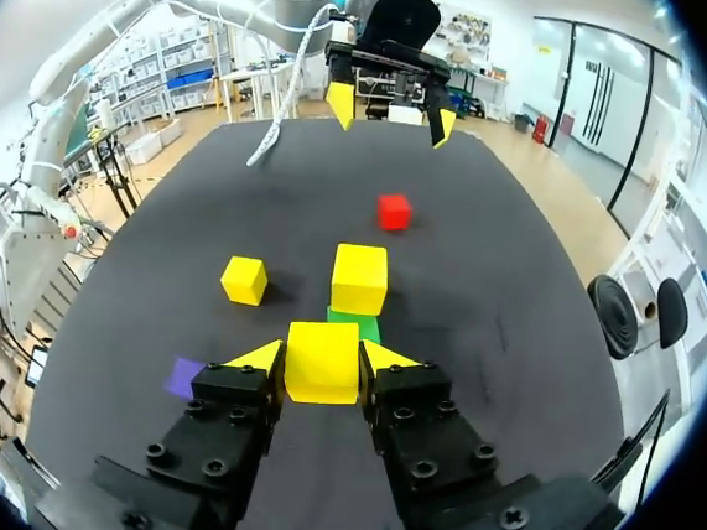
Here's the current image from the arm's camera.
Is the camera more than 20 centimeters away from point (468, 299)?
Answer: Yes
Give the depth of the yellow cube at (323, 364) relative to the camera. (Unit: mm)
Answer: Roughly 96 millimeters
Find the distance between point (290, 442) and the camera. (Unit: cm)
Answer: Roughly 15.0 centimeters
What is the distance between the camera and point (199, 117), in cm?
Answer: Roughly 293.9 centimeters
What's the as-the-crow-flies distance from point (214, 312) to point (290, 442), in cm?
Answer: Roughly 13.3 centimeters
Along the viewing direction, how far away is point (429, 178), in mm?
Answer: Roughly 390 millimeters
